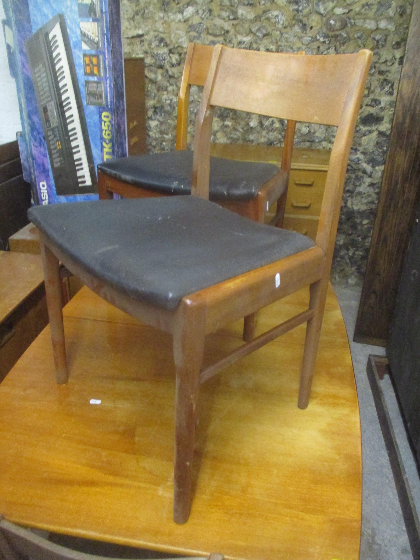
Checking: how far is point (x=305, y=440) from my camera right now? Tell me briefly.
Close to 1.36 m.
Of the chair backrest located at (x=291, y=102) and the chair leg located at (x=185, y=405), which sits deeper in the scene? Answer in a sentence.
The chair backrest is more distant.
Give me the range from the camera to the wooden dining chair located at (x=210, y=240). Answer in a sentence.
The depth is 1.19 m.
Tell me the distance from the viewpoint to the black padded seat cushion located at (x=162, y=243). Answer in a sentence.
I'd say 1.15 m.
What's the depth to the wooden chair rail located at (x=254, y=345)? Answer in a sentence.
The camera is 1.17 m from the wooden chair rail located at (x=254, y=345).
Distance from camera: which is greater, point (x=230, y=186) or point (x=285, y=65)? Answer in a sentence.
The more distant is point (x=230, y=186).
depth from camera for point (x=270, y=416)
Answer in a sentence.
I'd estimate 1.43 m.
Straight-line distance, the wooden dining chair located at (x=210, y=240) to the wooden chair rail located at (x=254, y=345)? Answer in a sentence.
The distance is about 0.23 m.
